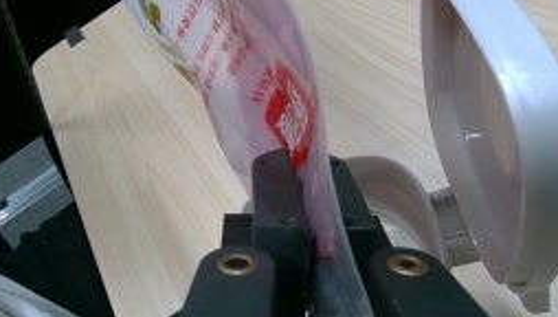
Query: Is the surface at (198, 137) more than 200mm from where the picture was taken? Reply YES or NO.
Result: YES
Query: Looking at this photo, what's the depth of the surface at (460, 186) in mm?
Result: roughly 162mm
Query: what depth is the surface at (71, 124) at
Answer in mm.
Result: roughly 471mm
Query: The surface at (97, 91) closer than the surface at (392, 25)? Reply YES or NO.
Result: NO
